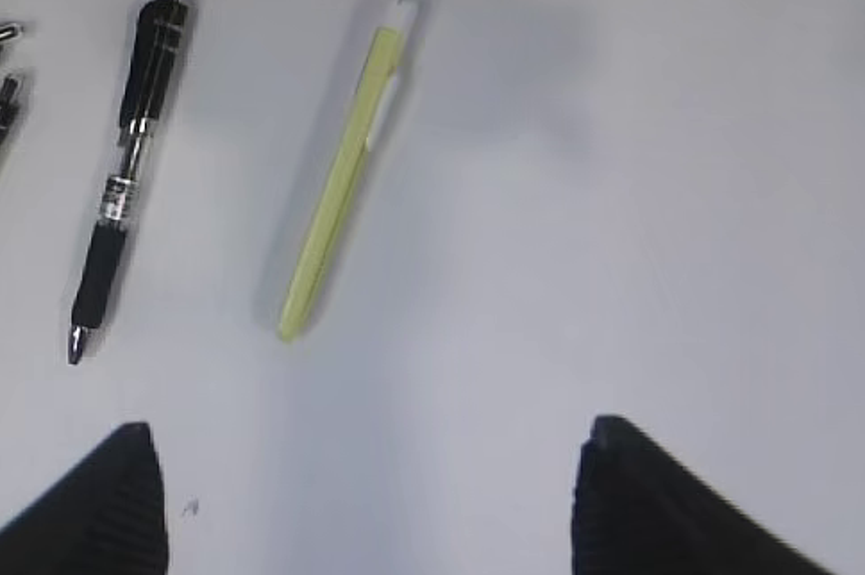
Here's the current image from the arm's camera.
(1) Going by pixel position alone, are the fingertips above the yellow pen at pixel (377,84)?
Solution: no
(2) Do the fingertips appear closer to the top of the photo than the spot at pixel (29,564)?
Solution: yes
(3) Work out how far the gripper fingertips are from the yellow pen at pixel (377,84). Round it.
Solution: approximately 20 cm
